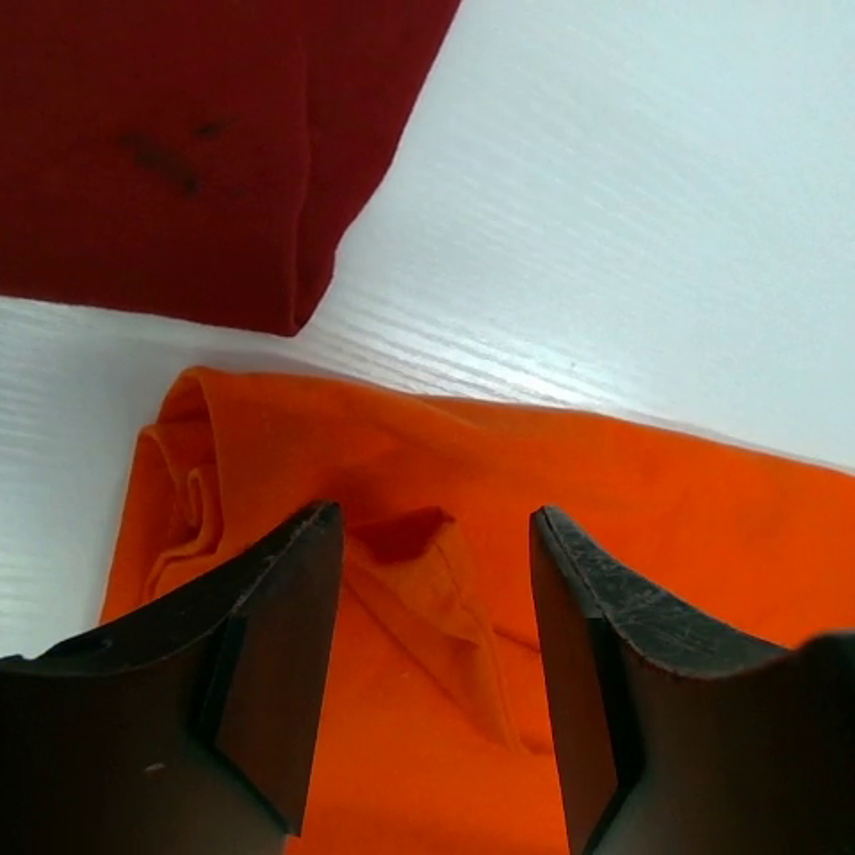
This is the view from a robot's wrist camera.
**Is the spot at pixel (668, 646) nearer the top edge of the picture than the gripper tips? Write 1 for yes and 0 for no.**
0

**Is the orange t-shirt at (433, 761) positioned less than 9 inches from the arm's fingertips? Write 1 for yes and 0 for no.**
1

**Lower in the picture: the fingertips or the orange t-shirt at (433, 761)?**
the orange t-shirt at (433, 761)

